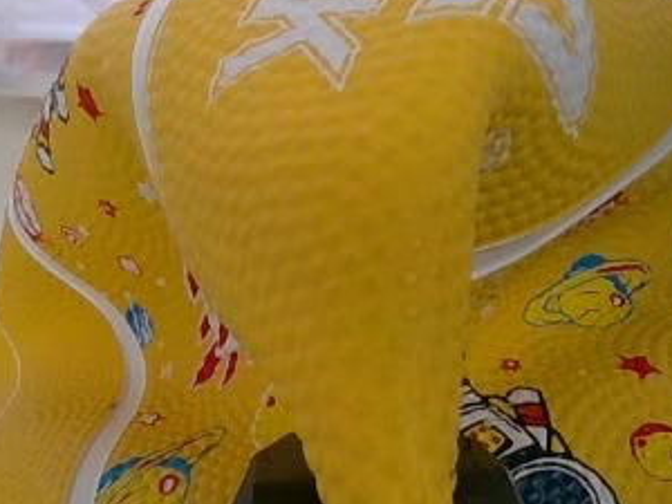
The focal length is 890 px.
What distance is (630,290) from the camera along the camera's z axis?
0.411 ft

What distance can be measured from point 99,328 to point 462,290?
8.1cm

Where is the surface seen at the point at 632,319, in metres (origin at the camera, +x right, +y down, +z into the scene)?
(0.040, 0.009, 0.122)

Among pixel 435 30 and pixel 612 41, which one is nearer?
pixel 435 30

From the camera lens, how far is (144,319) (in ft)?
0.41

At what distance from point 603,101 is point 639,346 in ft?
0.10

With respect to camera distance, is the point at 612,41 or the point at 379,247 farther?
the point at 612,41

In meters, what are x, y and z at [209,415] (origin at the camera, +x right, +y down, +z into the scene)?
(-0.016, 0.021, 0.110)

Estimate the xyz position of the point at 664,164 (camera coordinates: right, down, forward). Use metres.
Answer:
(0.045, -0.012, 0.128)

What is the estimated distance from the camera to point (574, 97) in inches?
4.01

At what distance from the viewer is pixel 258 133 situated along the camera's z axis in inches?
2.80

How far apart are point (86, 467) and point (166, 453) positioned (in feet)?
0.05

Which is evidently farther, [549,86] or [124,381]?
[124,381]

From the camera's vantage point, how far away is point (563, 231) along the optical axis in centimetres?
11.7

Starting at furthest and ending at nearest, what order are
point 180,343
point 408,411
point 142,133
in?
point 180,343
point 142,133
point 408,411

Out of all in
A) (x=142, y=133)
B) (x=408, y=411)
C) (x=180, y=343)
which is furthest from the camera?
(x=180, y=343)

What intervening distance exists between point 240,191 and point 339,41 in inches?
0.62

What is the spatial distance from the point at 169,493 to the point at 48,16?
13.72 inches

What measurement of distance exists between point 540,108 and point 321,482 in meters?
0.05

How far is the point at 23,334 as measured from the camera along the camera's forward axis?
14.3cm

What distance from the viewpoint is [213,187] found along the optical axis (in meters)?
0.07

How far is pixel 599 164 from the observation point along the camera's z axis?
0.371 ft

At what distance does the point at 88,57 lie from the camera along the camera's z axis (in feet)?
0.36
